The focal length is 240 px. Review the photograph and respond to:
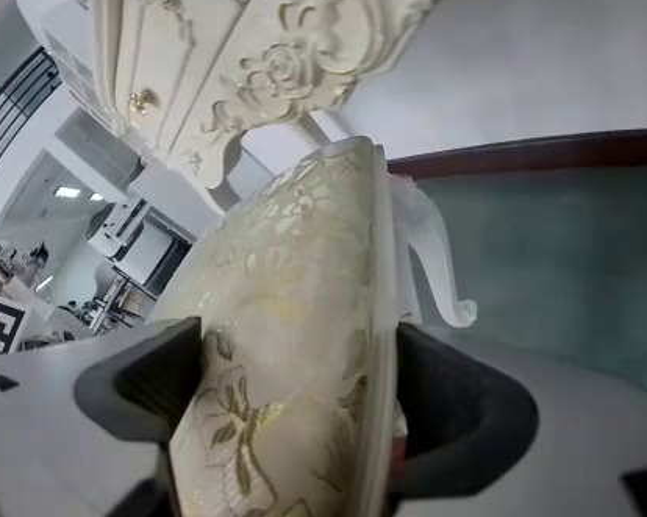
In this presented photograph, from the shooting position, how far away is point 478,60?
0.314 m

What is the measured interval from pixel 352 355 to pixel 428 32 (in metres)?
0.544

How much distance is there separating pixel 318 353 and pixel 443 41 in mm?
550

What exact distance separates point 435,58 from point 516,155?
0.304 metres

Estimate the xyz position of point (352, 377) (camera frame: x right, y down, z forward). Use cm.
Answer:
(1.2, 4.7, 9.2)

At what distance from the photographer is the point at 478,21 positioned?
0.244m

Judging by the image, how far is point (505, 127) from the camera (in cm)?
41.2

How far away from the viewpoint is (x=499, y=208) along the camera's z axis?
1.804 ft

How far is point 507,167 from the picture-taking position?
0.501 meters

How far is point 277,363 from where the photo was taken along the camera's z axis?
0.100 meters

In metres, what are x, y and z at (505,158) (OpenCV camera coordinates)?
(0.461, -0.223, 0.480)

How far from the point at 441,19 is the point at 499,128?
27.6 cm

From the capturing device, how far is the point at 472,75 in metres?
0.351

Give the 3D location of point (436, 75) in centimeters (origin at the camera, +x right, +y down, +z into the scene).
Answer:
(25.9, -37.9, 39.1)

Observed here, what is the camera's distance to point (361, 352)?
9.4 cm

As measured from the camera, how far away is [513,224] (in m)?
0.510
